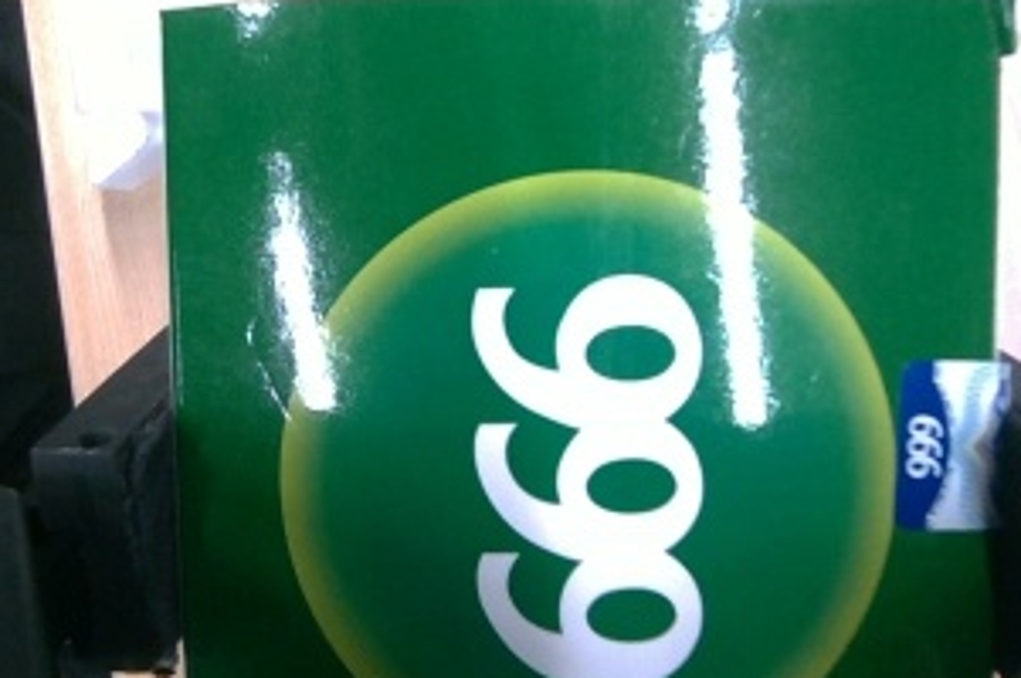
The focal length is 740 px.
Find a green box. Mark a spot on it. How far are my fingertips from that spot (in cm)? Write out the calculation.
Where the fingertips would meet: pixel (545, 334), depth ≈ 11.2 cm
Green box: pixel (581, 225), depth ≈ 6.7 cm
Forward = object depth - fingertip depth = 6.7 - 11.2 = -4.5 cm
Right of the fingertips ≈ 0.0 cm
Down from the fingertips ≈ -1.2 cm
Straight-line distance = √(forward² + right² + down²) = √((-4.5)² + 0.0² + (-1.2)²) = 4.7 cm
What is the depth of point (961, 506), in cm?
7.0
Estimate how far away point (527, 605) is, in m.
0.069
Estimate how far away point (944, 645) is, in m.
0.071
